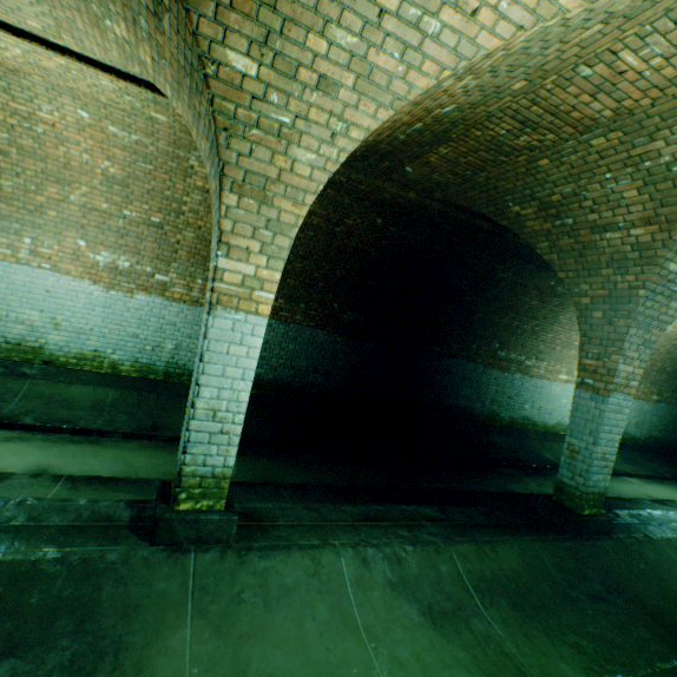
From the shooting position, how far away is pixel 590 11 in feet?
8.10

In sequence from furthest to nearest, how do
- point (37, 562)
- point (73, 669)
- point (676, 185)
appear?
1. point (676, 185)
2. point (37, 562)
3. point (73, 669)

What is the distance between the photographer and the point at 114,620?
2329mm

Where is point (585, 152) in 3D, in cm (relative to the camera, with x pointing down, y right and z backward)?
(-197, 262, -410)

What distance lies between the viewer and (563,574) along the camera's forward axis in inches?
162

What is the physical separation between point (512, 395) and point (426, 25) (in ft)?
34.5

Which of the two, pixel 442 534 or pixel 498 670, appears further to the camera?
pixel 442 534

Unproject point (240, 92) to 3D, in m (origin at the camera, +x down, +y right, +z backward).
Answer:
(-1.64, -0.66, -2.53)

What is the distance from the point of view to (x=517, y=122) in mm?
3940

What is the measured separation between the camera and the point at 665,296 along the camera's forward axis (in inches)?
186

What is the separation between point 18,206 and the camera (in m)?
6.18

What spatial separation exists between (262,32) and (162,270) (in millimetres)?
5663

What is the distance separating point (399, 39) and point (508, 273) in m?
7.55

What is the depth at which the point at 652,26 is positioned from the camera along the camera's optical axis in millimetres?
2660

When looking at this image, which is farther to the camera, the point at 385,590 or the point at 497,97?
the point at 497,97

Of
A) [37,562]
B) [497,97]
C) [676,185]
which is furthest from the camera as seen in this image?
[676,185]

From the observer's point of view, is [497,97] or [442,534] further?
[442,534]

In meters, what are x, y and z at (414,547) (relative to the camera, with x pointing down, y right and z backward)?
(2.04, 0.73, -3.66)

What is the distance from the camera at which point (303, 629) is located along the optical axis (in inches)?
106

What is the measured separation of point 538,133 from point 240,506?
4.92 metres

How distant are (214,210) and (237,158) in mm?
619

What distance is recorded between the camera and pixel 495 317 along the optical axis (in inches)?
404

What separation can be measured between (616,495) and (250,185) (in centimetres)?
1061
